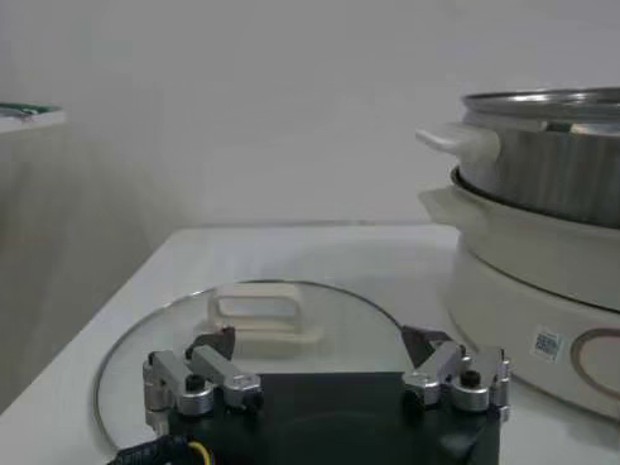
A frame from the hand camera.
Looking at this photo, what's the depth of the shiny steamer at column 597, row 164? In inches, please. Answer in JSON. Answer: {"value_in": 9.9}
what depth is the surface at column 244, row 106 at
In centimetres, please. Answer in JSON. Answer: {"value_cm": 66.3}
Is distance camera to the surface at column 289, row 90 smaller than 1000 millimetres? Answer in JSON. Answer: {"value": true}
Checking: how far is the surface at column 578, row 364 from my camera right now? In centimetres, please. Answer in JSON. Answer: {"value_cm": 29.1}
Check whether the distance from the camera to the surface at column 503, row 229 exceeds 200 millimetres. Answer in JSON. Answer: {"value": true}
